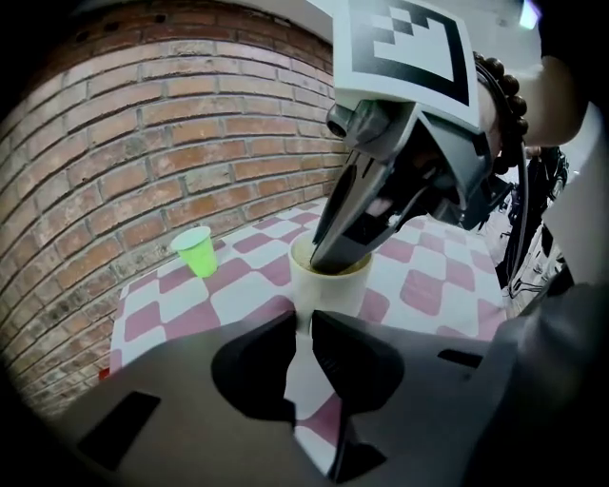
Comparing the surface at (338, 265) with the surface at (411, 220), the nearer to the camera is the surface at (338, 265).
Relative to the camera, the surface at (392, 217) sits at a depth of 7.5 centimetres.
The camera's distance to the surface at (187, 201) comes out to 28.1 centimetres.
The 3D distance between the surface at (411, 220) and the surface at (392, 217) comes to 43.9 centimetres.
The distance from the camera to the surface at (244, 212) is 39.8 centimetres.
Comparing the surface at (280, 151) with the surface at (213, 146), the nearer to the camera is the surface at (213, 146).
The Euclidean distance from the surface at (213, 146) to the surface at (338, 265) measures 38.7 centimetres.
